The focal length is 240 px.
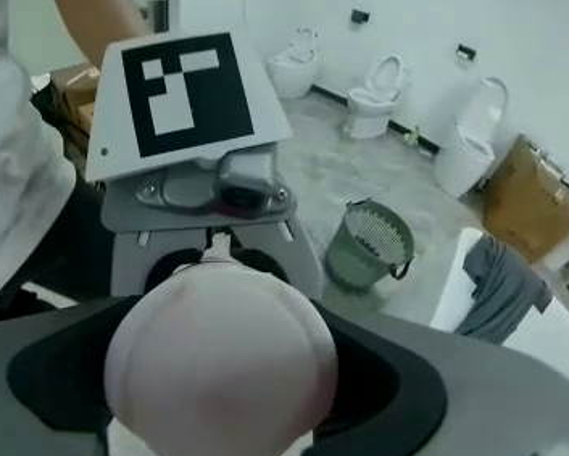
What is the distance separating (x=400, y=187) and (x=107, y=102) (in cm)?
206.9

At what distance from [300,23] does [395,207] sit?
2.433 meters

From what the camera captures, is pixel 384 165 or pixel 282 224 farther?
pixel 384 165

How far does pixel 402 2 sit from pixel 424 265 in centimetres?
235.1

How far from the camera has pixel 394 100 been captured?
2083 mm

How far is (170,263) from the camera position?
0.376 ft

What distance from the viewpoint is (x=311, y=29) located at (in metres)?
2.138

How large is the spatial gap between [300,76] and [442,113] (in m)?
1.538

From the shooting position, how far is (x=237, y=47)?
0.081 metres

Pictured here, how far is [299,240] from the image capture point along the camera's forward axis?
0.127 meters

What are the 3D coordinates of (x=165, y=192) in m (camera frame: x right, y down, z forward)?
(-0.052, -0.015, 0.098)

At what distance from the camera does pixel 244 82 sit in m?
0.085

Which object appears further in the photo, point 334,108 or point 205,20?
point 334,108

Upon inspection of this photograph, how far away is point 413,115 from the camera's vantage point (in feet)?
7.609

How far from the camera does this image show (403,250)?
3.634 ft

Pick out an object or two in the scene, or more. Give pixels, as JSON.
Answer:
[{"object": "rounded white cap", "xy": [220, 369]}]

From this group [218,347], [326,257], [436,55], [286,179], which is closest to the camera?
[218,347]

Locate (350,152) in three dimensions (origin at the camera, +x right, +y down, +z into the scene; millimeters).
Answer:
(584, -630, 2048)
